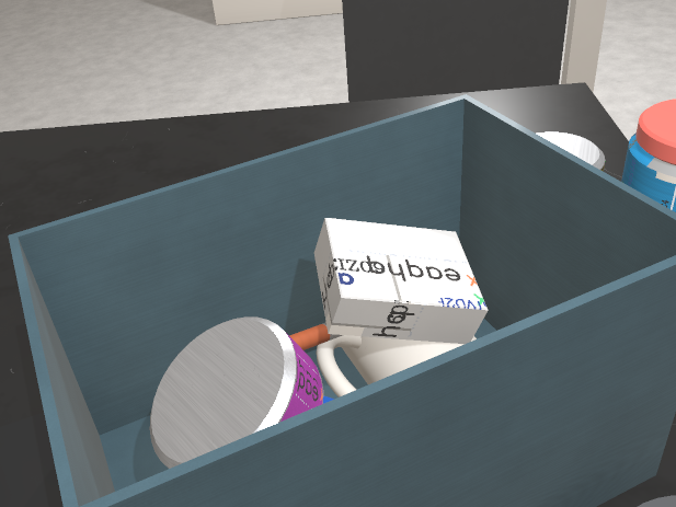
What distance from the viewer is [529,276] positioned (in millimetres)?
474

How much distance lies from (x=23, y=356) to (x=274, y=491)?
0.36 meters

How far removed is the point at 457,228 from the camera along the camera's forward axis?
53.5 centimetres

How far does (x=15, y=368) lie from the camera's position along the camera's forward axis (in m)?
0.54

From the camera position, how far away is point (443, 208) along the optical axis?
1.697 feet

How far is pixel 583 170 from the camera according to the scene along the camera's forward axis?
1.294 feet

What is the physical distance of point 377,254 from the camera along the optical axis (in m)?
0.39

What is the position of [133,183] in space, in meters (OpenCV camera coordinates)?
(-0.223, -0.076, 0.762)

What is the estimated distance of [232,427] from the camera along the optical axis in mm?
319

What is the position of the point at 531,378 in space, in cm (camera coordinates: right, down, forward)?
(8.5, 5.5, 31.7)

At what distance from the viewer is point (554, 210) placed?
1.404ft

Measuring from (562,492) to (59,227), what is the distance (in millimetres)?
310

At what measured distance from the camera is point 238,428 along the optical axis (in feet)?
1.04

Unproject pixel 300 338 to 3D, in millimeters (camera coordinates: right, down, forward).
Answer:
(-21, 47, 393)
